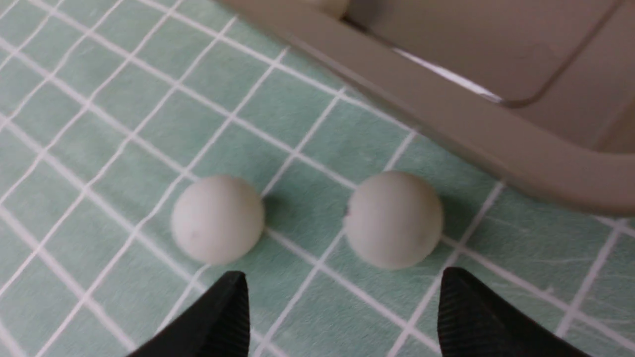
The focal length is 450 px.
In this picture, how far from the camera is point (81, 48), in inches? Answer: 12.8 in
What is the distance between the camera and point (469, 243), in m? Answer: 0.200 m
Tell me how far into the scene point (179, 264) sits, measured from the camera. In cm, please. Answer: 23.0 cm
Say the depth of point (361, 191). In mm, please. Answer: 192 mm
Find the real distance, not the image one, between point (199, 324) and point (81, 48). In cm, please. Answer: 30.9 cm
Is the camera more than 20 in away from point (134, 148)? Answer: no
